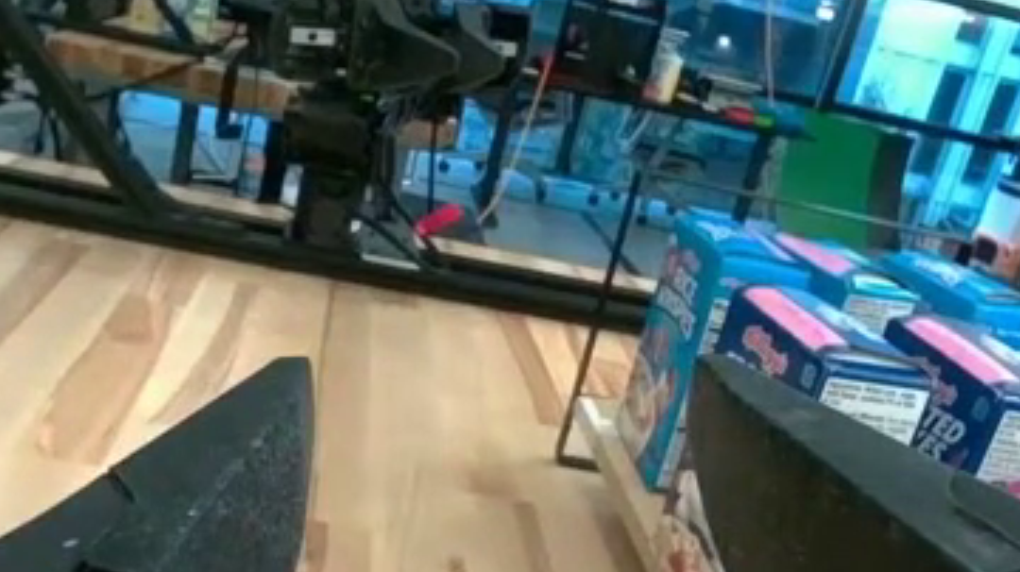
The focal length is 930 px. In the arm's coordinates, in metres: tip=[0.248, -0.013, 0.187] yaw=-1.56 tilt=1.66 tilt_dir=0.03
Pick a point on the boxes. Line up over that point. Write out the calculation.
Boxes: at (896, 383)
Where the gripper would land: below the picture
Error right in the picture ≈ 0.154 m
Error up in the picture ≈ 0.176 m
Picture right, in the arm's axes = (cos(yaw), sin(yaw)) = (cos(-1.56), sin(-1.56)) = (0.011, -1.000)
Picture up, in the arm's axes = (-sin(yaw), cos(yaw)) = (1.000, 0.011)
Move = error right × picture right + error up × picture up = 0.154 × (0.011, -1.000) + 0.176 × (1.000, 0.011) = (0.178, -0.152) m
Goal = tip + move = (0.248, -0.013) + (0.178, -0.152) = (0.426, -0.165) m
Distance to move = √(0.178² + (-0.152)²) = 0.234 m
Already lined up (within 0.02 m)? 0.234 ≥ 0.02, so no
